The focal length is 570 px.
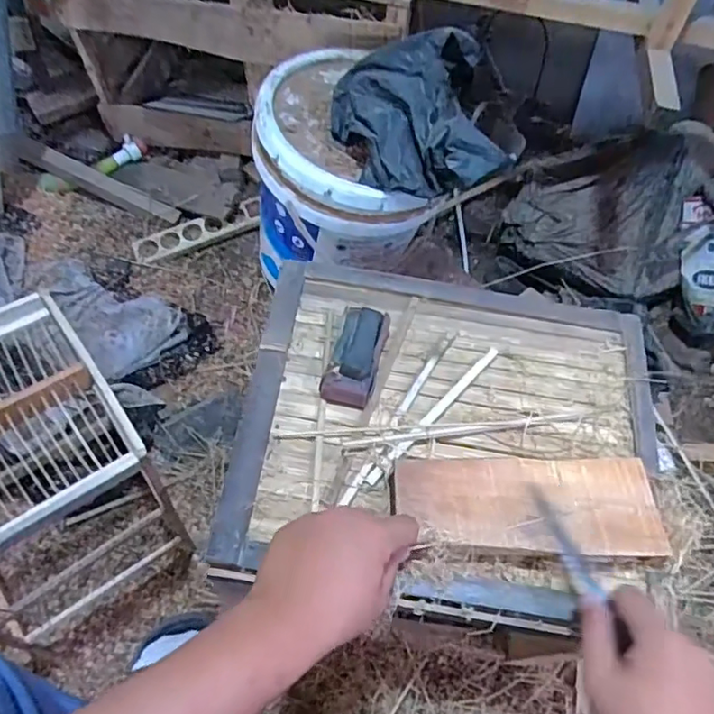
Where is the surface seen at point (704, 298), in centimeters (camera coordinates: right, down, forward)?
(63.3, -10.6, 104.6)

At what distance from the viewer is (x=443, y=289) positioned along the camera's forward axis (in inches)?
25.16

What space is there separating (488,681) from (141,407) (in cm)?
62.1

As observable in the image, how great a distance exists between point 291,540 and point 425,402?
0.219 metres

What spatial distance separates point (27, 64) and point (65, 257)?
0.530m

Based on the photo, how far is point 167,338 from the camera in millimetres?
969

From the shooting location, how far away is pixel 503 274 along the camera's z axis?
113.2cm

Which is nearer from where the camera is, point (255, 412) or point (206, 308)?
point (255, 412)

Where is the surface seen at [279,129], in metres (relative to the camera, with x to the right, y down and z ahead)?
(-0.104, -0.308, 0.778)

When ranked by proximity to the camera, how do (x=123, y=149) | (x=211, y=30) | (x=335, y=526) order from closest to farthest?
(x=335, y=526) → (x=211, y=30) → (x=123, y=149)

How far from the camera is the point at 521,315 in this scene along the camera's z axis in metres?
0.641

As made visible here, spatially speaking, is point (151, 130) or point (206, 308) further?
point (151, 130)

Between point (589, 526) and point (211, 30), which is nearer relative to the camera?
point (589, 526)

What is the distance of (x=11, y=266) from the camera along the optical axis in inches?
37.88

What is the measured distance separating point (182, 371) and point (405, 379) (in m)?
0.503

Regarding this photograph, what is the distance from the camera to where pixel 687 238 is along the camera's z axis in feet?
3.416

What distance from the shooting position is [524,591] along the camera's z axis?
18.72 inches

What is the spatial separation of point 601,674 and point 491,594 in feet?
0.345

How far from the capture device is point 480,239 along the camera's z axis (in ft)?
4.013

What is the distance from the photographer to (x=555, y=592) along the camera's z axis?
47.3 centimetres

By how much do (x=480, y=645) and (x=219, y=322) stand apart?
0.652 meters

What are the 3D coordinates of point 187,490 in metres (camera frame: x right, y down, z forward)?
(-0.249, 0.196, 0.841)

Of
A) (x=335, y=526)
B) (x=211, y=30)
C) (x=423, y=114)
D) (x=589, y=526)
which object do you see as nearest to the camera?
(x=335, y=526)
